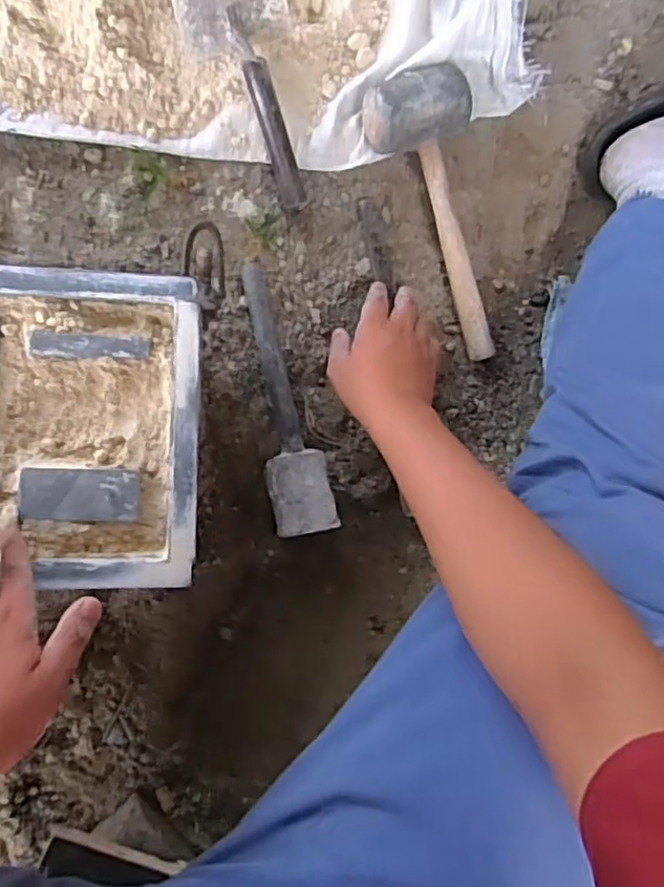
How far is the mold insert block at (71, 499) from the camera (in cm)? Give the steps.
Endpoints: (17, 495), (140, 496)
True size ≈ 9.4 cm
Size in pixels = √((140 − 17)² + (496 − 495)²) = 123 px
Focal length ≈ 670 px
Depth = focal length × true size ÷ size in pixels = 670 × 9.4 ÷ 123 = 51.2 cm
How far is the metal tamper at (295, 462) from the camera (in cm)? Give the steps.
Endpoints: (250, 261), (311, 535)
True size ≈ 27.0 cm
Size in pixels = √((311 − 250)² + (535 − 261)²) = 281 px
Depth = focal length × true size ÷ size in pixels = 670 × 27.0 ÷ 281 = 64.4 cm
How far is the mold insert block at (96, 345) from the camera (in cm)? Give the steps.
Endpoints: (28, 343), (150, 350)
True size ≈ 9.5 cm
Size in pixels = √((150 − 28)² + (350 − 343)²) = 122 px
Depth = focal length × true size ÷ size in pixels = 670 × 9.5 ÷ 122 = 52.2 cm
